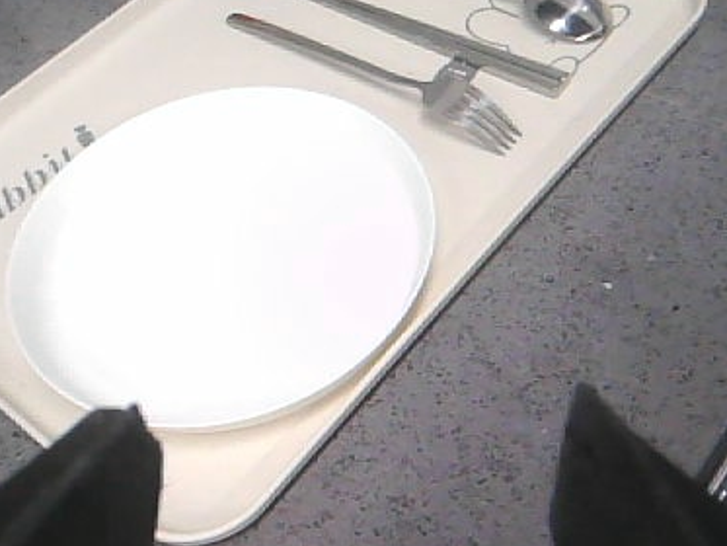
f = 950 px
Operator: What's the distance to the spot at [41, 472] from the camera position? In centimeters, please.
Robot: 9.4
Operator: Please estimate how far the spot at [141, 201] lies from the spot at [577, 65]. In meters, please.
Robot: 0.220
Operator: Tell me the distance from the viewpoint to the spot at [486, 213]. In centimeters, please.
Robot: 41.8
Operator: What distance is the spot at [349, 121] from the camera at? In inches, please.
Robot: 17.3
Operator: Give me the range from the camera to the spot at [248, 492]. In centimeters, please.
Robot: 35.0
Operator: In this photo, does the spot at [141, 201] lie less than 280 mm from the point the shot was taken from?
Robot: no
